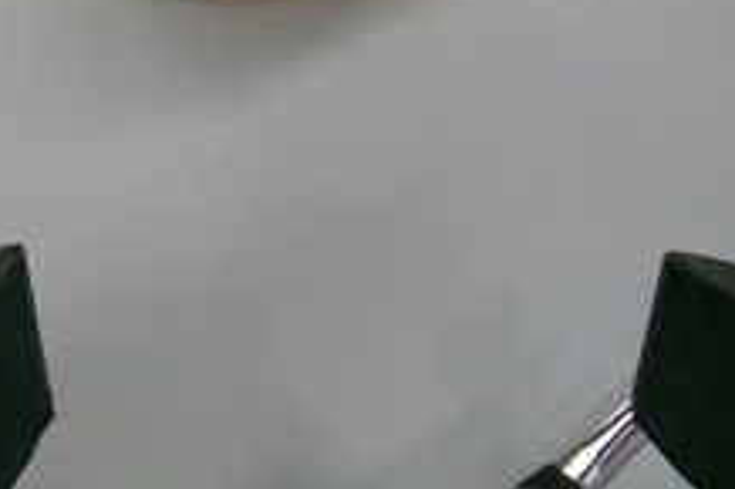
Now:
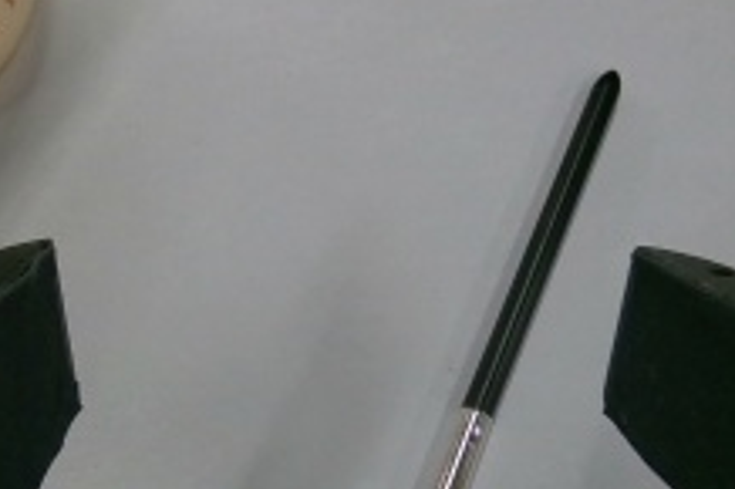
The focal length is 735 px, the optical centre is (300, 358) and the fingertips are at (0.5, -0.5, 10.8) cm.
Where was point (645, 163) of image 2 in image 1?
out of view
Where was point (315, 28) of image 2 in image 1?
[637, 25]
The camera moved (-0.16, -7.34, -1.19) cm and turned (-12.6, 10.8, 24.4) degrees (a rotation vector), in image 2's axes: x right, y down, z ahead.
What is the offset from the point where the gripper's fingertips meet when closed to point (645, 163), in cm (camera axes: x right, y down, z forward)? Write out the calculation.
Same point in image 1: out of view, so can't triangulate
Depth by eye: about 19.2 cm
Right of the camera = (x - centre x) * depth / focal length = (645 - 300) * 19.2 / 735 = 9.0 cm
Down from the camera = (y - centre y) * depth / focal length = (163 - 358) * 19.2 / 735 = -5.1 cm
From the fingertips = (right, down, depth) - fingertips = (9.0, -5.1, 19.2) - (0.5, -0.5, 10.8) = (8.5, -4.6, 8.4) cm
Between the fingers? no
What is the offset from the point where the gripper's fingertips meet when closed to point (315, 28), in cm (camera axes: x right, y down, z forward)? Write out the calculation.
Same point in image 1: (637, 25)
Lens distortion: small
With the camera's turn undone = (637, 25) rotated by (12.6, -10.8, -24.4) degrees = (307, -265)
Shift in y = -265 - 28 = -293 px
Pixels from centre = -265 - 358 = -623 px
Depth = (focal length * move down - pixels from centre * move ahead) / shift = (735 * (-7.34) - (-623) * (-1.19)) / (-293) = (-5394.9 - 741.37) / (-293) = -6136.27 / (-293) = 20.9 cm
Right of the camera = (x - centre x) * depth / focal length = (315 - 300) * 20.9 / 735 = 0.4 cm
Down from the camera = (y - centre y) * depth / focal length = (28 - 358) * 20.9 / 735 = -9.4 cm
From the fingertips = (right, down, depth) - fingertips = (0.4, -9.4, 20.9) - (0.5, -0.5, 10.8) = (-0.1, -8.9, 10.1) cm
Between the fingers? no
